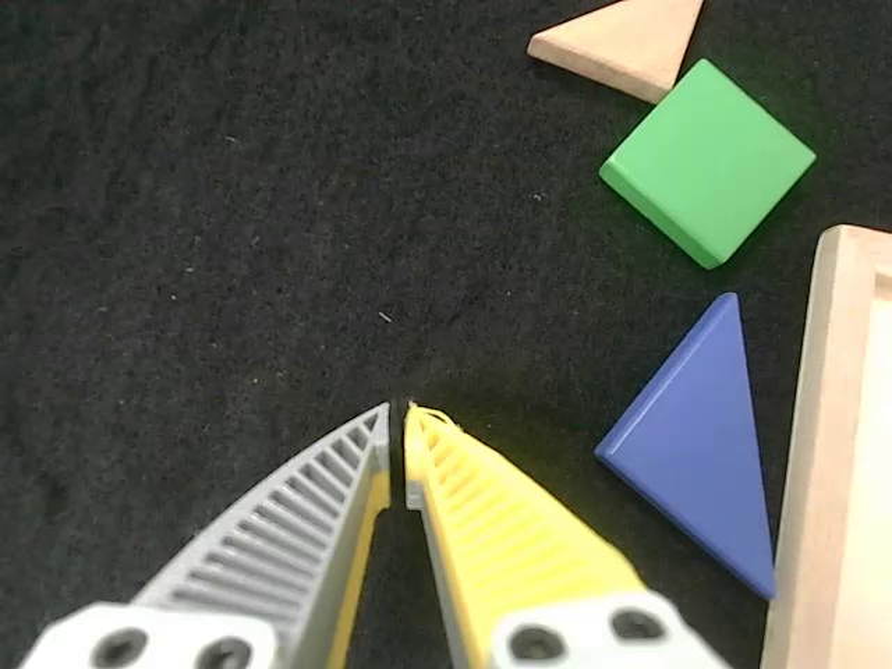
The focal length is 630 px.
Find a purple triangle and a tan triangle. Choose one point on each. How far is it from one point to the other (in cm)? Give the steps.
Purple triangle: pixel (704, 446), depth: about 13.3 cm
Tan triangle: pixel (620, 42), depth: about 14.5 cm
Gap across the image: about 9.1 cm
Depth gap = 14.5 - 13.3 = 1.2 cm
Straight-line distance = sqrt(gap across the image^2 + depth gap^2) = sqrt(9.1^2 + 1.2^2) = 9.2 cm
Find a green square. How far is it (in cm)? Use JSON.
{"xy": [710, 159], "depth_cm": 14.1}
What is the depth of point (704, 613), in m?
0.135
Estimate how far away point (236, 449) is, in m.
0.136
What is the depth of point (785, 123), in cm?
15.1
